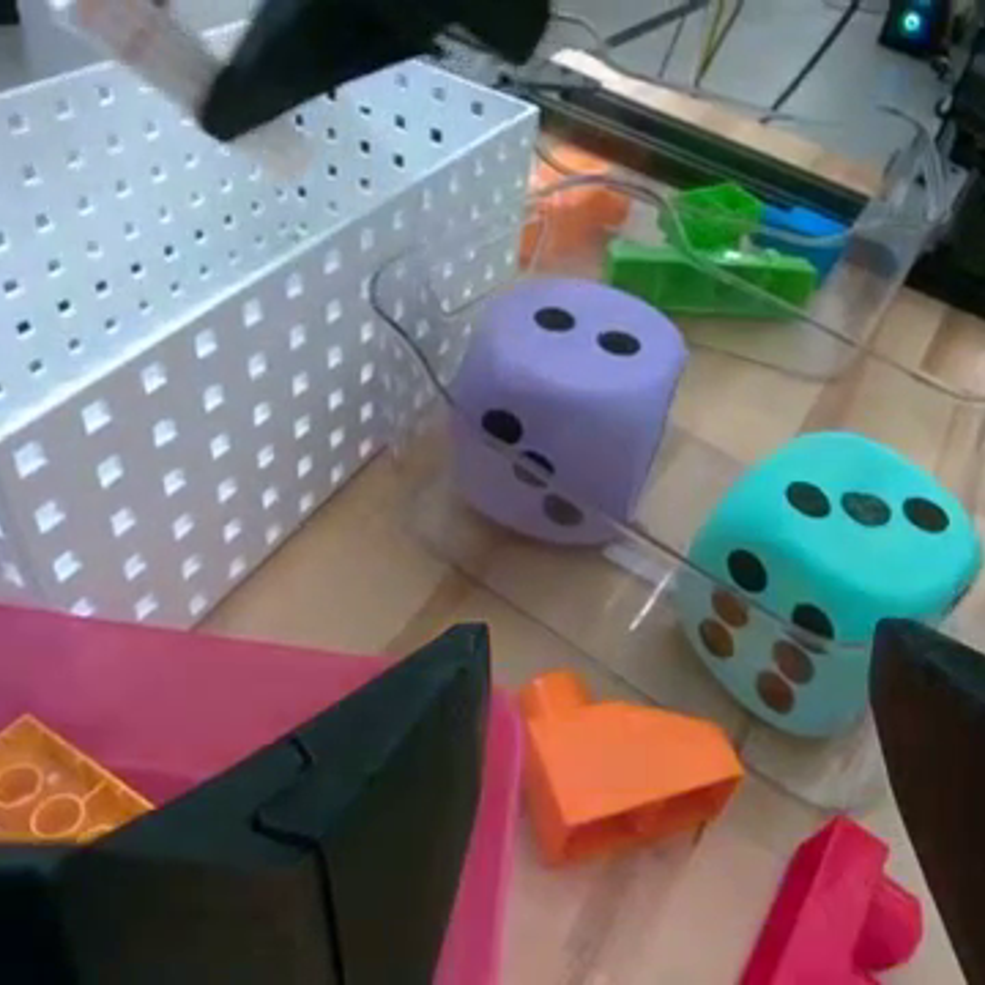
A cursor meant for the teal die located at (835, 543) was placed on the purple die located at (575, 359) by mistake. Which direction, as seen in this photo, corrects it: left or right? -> right
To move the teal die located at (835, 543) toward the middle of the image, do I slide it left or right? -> left
